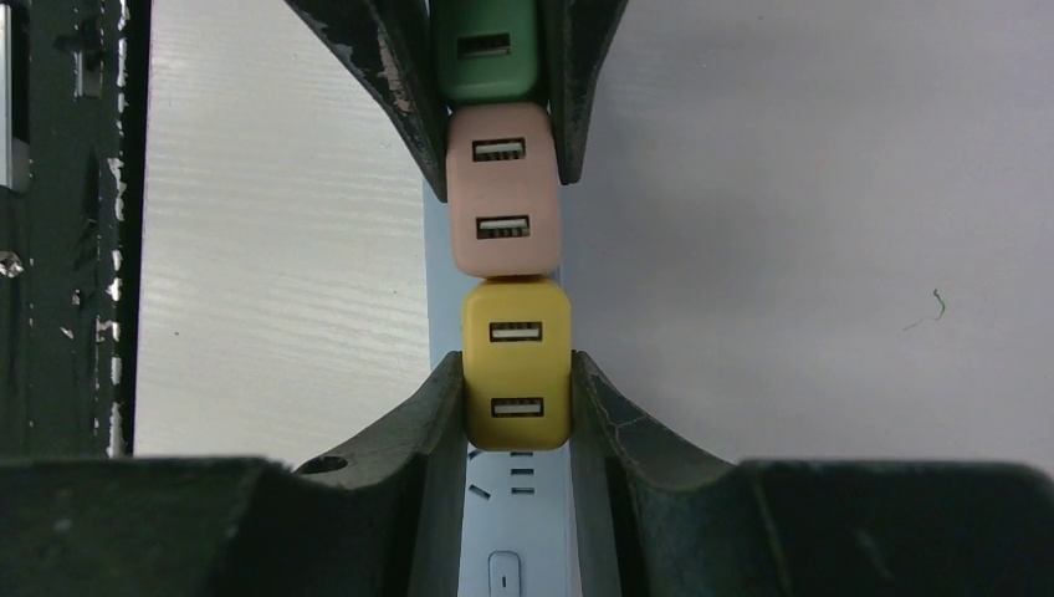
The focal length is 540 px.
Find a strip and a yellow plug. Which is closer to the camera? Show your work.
Strip: pixel (512, 524), depth ~ 16.9 cm
Yellow plug: pixel (517, 368), depth ~ 12.5 cm
Comparison: 12.5 < 16.9
Answer: yellow plug
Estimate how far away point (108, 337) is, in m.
0.220
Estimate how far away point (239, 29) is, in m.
0.202
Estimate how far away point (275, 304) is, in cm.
21.3
